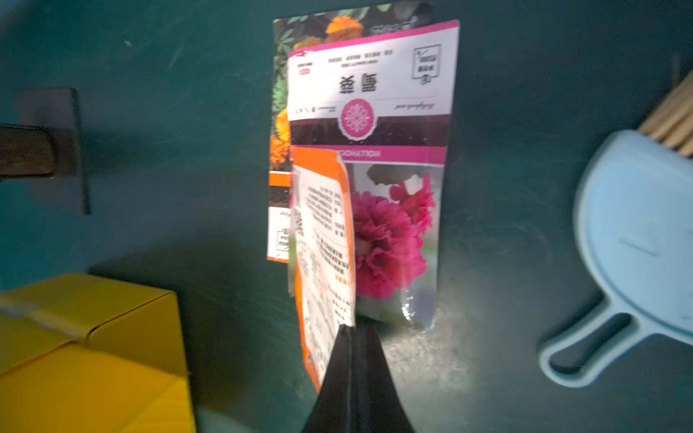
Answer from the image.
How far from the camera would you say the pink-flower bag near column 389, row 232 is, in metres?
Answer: 0.155m
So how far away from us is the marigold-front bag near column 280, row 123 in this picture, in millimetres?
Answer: 190mm
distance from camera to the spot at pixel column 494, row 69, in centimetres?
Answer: 13.6cm
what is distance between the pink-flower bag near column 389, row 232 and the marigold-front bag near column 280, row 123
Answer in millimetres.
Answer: 115mm
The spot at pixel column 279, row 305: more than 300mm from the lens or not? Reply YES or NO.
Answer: NO
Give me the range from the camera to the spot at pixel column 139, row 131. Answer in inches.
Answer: 10.1in
